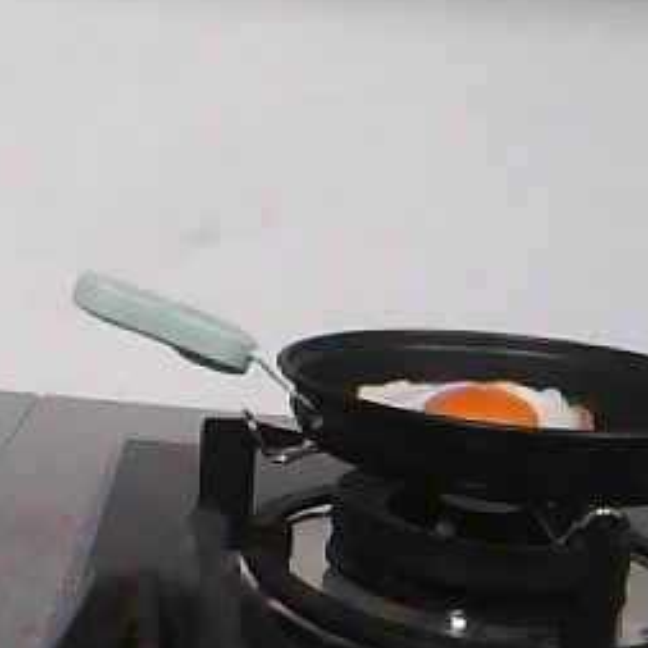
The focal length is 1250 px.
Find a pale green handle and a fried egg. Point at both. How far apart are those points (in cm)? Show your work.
Pale green handle: pixel (193, 331), depth: about 41.1 cm
Fried egg: pixel (467, 395), depth: about 45.1 cm
Offset across the image: about 10.1 cm
Depth offset = 45.1 - 41.1 = 4.0 cm
Total distance = sqrt(offset across the image^2 + depth offset^2) = sqrt(10.1^2 + 4.0^2) = 10.9 cm
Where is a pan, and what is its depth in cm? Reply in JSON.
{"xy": [608, 464], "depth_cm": 37.3}
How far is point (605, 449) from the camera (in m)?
0.371
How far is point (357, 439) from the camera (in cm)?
40.8
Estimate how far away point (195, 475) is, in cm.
60.1
